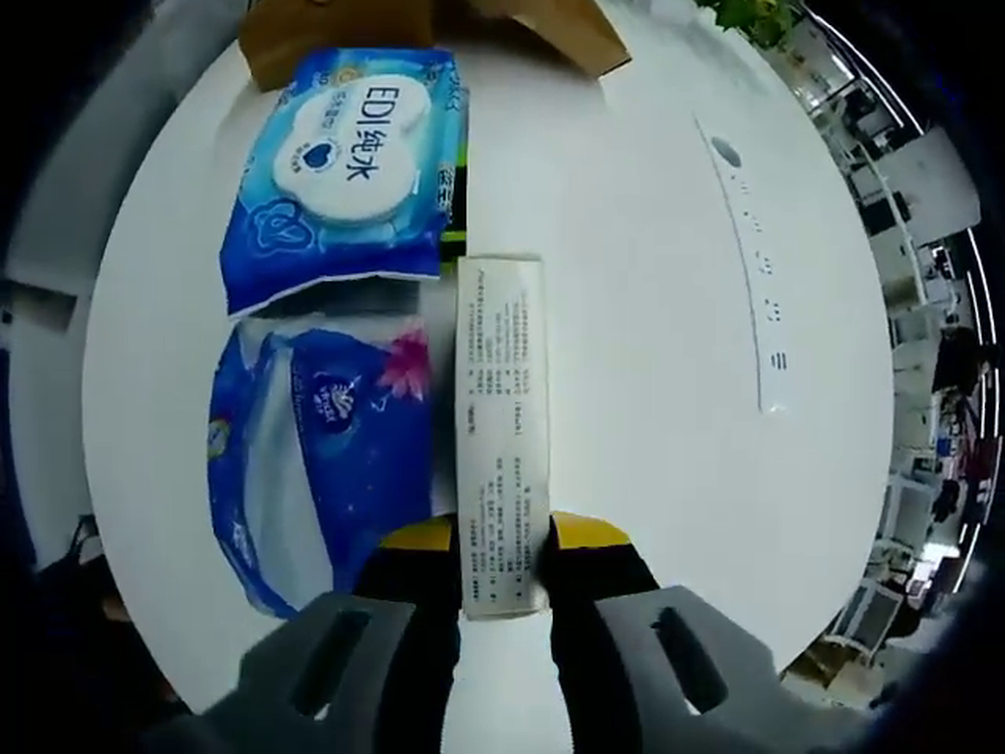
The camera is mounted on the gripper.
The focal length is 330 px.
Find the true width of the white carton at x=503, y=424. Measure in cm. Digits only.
2.8
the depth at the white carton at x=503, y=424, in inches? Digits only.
3.8
